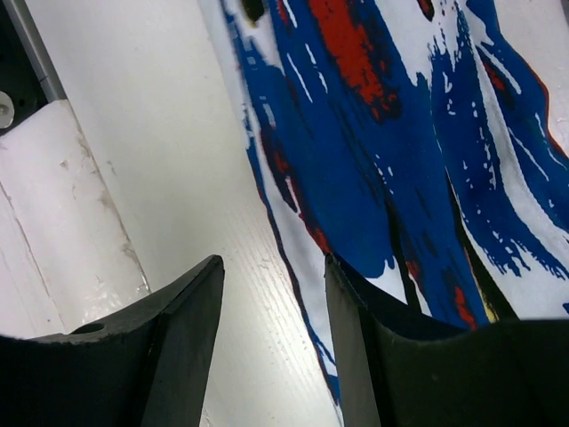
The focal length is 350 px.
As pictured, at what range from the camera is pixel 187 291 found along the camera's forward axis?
0.329 ft

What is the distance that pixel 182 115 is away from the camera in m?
0.25

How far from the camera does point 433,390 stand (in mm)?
47

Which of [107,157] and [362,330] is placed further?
[107,157]

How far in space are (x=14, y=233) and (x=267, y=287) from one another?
9.20 inches

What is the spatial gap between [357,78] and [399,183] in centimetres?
6.8

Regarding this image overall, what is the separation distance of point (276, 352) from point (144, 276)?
11.7 centimetres

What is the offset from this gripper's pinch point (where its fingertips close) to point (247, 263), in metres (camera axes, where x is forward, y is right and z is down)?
(0.100, -0.022, 0.015)

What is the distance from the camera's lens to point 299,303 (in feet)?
0.80

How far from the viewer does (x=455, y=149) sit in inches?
7.99

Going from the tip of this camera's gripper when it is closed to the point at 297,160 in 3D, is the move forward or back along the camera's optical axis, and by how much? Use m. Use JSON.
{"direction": "forward", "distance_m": 0.080}

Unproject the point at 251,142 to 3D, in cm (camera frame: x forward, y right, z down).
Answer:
(23.9, -2.4, -5.0)

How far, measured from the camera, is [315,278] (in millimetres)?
237

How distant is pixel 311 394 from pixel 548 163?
0.21 m

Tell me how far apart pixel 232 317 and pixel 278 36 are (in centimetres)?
19.5

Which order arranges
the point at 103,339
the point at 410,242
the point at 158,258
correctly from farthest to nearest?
the point at 158,258 > the point at 410,242 > the point at 103,339

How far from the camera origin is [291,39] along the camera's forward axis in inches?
8.70

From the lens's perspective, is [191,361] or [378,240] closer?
[191,361]

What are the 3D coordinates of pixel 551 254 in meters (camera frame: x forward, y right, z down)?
(0.198, 0.151, 0.022)

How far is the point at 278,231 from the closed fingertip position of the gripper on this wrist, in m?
0.09

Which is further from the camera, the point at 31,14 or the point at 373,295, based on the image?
the point at 31,14

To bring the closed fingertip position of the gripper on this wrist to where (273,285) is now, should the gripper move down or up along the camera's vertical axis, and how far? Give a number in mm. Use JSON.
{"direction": "down", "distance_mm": 29}

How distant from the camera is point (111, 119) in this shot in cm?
26.6

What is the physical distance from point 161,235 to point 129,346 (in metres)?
0.22

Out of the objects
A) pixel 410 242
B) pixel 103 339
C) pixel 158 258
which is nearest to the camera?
pixel 103 339

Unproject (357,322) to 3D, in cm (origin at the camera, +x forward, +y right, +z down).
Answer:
(7.9, 1.6, 2.4)

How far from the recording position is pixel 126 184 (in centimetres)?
26.9
